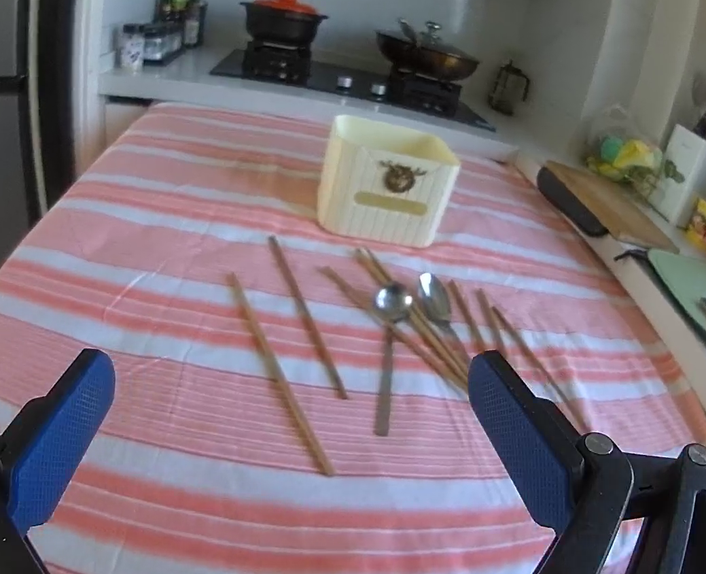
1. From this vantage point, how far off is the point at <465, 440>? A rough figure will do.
34 cm
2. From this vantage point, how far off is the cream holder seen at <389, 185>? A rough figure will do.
50 cm
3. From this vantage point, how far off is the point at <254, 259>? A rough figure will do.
45 cm
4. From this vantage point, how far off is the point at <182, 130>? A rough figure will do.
68 cm
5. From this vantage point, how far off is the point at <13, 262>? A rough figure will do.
33 cm
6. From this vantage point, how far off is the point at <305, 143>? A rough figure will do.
76 cm
